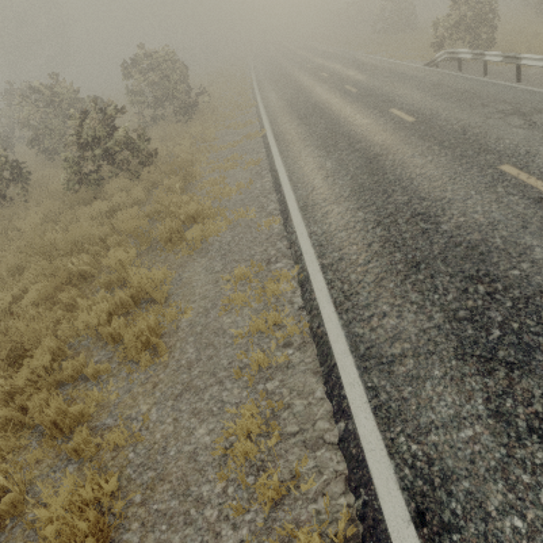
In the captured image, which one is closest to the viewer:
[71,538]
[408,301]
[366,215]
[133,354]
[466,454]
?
[466,454]

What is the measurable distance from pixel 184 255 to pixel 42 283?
7.77ft

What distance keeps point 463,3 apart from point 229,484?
18463mm

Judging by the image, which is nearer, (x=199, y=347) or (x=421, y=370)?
(x=421, y=370)

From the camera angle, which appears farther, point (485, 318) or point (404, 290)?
point (404, 290)

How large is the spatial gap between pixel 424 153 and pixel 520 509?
688 centimetres

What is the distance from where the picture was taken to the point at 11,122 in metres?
25.3

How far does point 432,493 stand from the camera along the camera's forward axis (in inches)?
126

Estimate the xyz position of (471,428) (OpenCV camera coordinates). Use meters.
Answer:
(1.57, 1.20, 3.45)

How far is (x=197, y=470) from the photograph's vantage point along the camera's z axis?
4163mm

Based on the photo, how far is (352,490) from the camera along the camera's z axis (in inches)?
139

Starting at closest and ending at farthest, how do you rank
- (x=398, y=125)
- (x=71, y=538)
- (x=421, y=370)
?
(x=71, y=538)
(x=421, y=370)
(x=398, y=125)

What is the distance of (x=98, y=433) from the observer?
4.89 metres

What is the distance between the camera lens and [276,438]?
4086 millimetres

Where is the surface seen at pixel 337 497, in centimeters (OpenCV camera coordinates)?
(53, 169, 354)

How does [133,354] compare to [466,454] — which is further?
[133,354]

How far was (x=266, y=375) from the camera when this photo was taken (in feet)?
16.0

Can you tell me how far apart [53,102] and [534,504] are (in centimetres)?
1931

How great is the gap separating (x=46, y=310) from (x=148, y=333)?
2.73 metres

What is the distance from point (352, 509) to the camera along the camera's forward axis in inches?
135

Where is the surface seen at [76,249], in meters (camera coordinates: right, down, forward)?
(-3.81, -0.49, 8.94)
